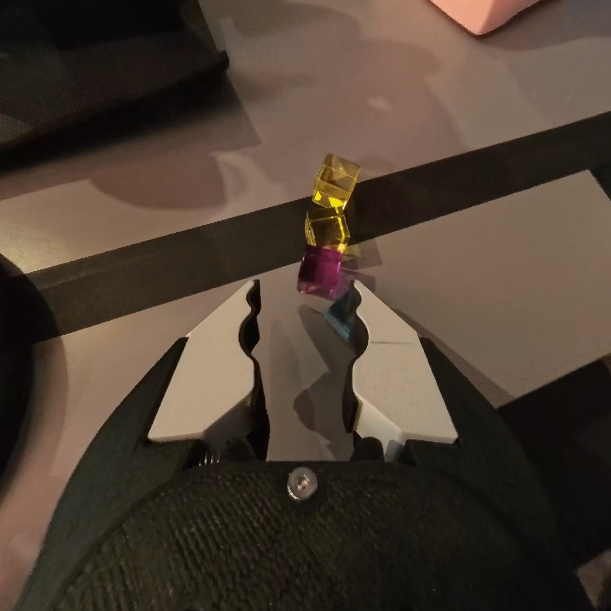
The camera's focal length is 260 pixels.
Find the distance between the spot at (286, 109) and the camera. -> The camera is 8.5 inches from the spot at (286, 109).
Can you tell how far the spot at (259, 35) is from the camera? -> The camera is 9.3 inches from the spot at (259, 35).
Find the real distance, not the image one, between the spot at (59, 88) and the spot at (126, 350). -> Around 8.1 inches.
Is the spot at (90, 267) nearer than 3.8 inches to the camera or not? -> No
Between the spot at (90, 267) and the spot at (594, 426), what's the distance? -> It comes to 13.9 inches.
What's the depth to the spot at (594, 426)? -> About 6.7 inches.
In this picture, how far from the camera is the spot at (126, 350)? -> Roughly 6.4 inches.
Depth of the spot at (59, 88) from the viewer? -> It's 7.6 inches away.
